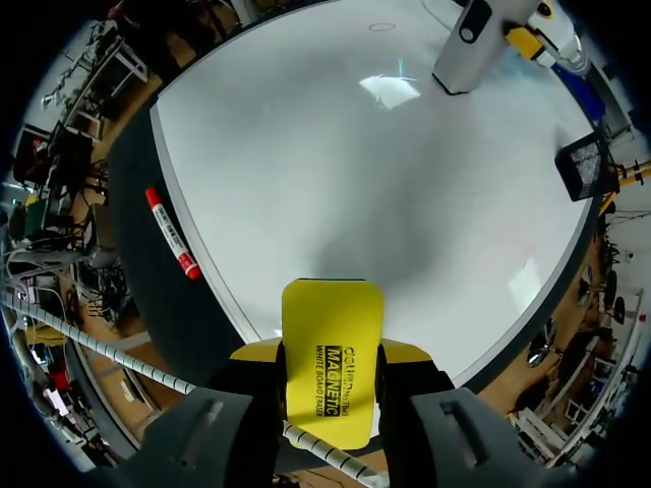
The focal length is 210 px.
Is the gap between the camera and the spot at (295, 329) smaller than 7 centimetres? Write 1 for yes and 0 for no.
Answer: 0
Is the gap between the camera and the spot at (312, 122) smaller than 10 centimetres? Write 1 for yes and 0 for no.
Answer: 0
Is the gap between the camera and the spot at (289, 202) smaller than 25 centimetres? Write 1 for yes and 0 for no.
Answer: 1
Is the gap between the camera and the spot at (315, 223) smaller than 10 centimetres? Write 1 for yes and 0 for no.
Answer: 0
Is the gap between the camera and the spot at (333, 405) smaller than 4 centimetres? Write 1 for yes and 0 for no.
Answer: 0
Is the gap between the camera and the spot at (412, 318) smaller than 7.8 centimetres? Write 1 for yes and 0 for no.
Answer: 0
